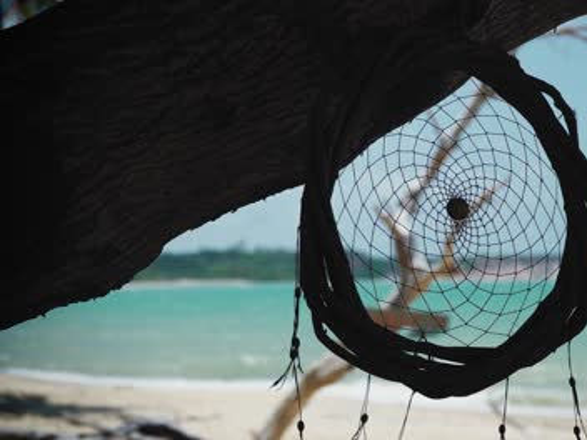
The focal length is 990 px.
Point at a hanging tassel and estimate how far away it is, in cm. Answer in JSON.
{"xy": [294, 347], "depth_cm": 118.9}
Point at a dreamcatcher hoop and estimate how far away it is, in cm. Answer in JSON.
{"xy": [336, 265], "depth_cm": 115.2}
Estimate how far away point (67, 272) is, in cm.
118.4
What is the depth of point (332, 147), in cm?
115.7
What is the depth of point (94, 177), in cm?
117.2
